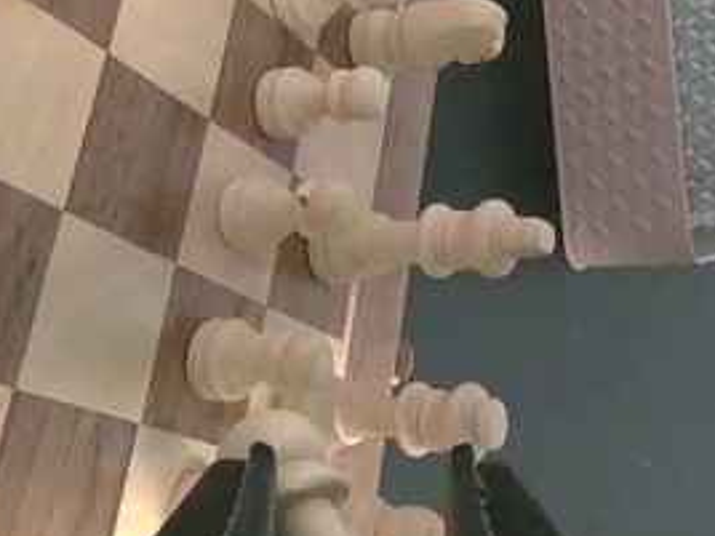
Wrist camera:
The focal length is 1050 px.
**closest to cam between pixel <236, 284> and pixel <710, 126>?**
The nearer one is pixel <236, 284>.

**Any idea how far pixel <236, 284> is from pixel <497, 428>?**
Best guess: 6.0 centimeters.

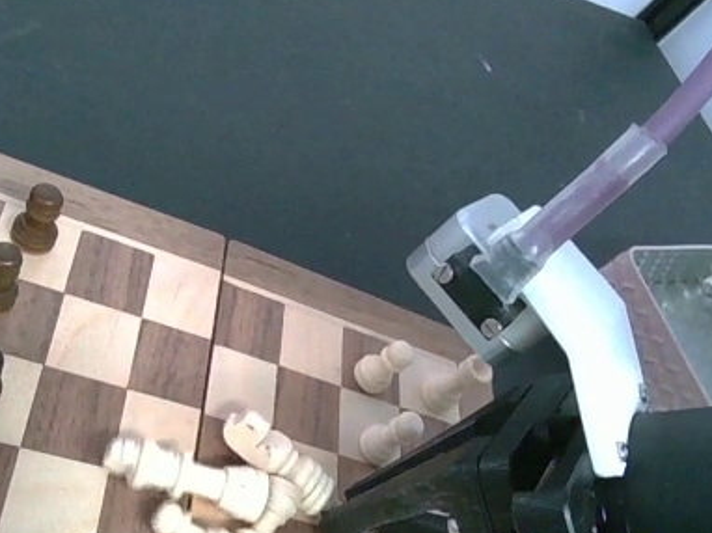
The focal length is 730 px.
**closest to cam between pixel <205, 185> and pixel <500, 215>?**
The nearer one is pixel <500, 215>.

**Any idea how far pixel <500, 215> is from pixel <565, 177>?**
Best guess: 38.0 centimeters.

